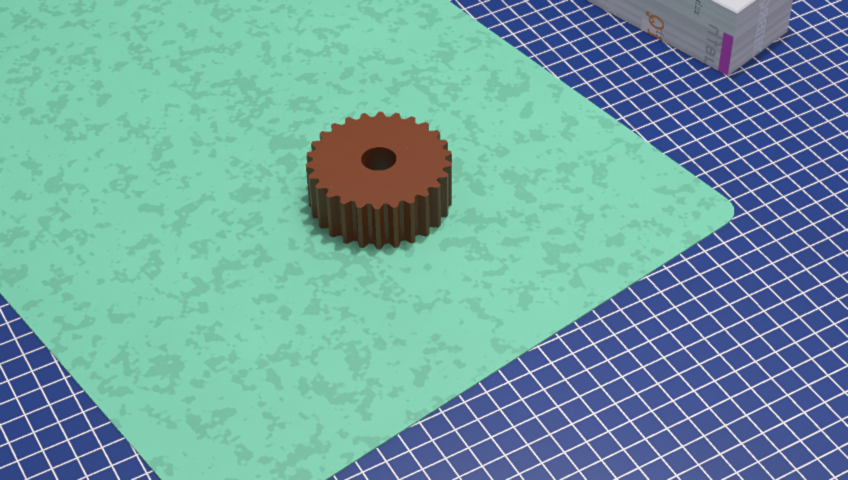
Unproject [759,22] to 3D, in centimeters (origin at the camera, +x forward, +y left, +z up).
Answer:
(73.5, -15.4, 10.0)

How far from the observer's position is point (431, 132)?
2.223 ft

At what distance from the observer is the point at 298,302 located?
2.097 feet

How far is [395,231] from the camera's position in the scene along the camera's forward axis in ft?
2.15

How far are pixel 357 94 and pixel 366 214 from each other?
10.0 centimetres

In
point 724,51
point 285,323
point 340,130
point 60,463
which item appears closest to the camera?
point 60,463

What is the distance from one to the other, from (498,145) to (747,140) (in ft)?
0.36

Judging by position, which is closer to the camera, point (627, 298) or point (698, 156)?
point (627, 298)

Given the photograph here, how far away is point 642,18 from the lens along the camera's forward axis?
76.0cm

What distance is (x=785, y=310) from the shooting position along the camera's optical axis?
63.4 cm

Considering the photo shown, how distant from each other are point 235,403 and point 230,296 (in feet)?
0.18

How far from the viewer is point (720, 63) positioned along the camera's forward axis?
0.74 m

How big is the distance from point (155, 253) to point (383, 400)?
125 millimetres

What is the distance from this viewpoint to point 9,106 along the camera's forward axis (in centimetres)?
73.0

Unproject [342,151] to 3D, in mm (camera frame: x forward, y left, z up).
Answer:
(670, 34, 37)

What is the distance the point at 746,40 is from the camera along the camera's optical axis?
734 millimetres

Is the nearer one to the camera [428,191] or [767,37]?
[428,191]
